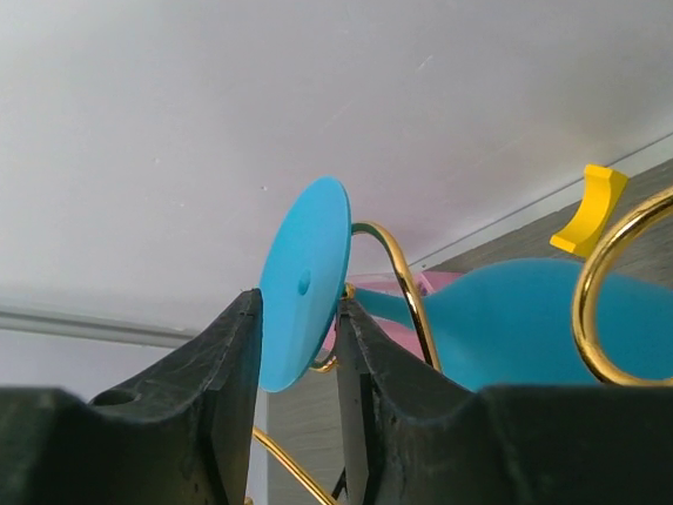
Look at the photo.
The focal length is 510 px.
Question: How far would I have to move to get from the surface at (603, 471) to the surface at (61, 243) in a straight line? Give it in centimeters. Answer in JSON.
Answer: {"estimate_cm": 61.5}

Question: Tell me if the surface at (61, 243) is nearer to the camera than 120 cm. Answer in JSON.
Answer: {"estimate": true}

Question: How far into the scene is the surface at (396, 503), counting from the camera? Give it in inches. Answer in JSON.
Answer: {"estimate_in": 2.5}

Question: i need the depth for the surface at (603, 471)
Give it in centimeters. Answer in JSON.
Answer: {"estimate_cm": 3.2}

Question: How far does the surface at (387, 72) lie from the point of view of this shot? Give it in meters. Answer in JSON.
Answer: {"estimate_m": 0.351}

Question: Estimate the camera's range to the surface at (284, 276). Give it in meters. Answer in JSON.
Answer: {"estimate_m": 0.185}

